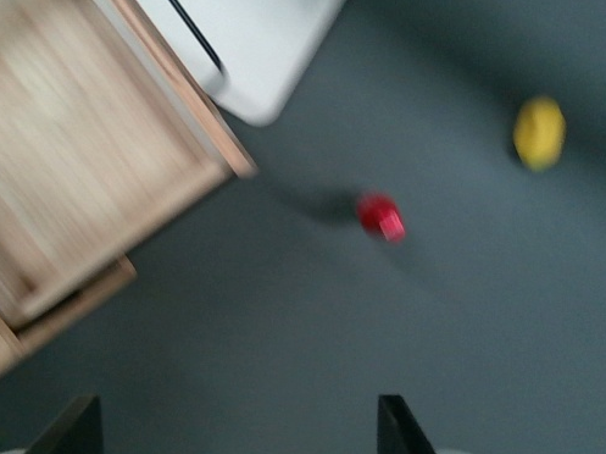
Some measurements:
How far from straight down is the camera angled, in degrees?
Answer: about 10°
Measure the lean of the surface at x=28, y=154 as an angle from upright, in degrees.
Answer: about 86°
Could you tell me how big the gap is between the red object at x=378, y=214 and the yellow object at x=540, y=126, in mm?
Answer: about 181 mm
